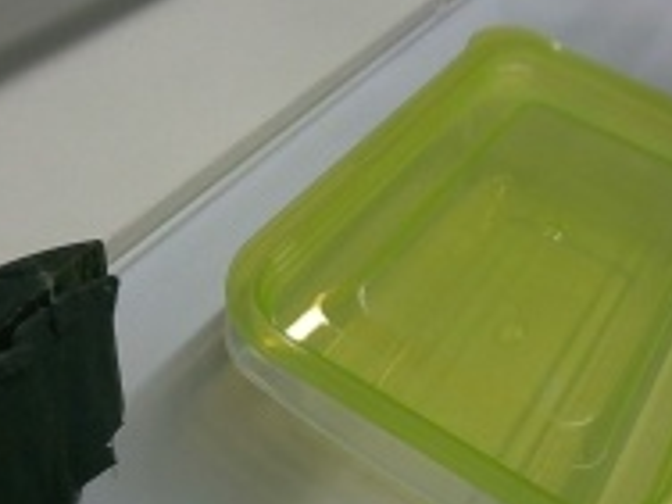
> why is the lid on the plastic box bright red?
it isn't red, the lid is a see-through yellowish green.
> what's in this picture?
a clear plastic container with a translucent green lid sits on a pale surface, with a dark, ragged-edged gripper finger at the left.
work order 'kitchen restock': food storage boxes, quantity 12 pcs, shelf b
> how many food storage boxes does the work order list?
12 pcs
> Can you tell if the container at (527, 277) is closer to the camera than the spot at (341, 405)? Answer in JSON.
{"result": false}
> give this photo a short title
plastic box with green lid
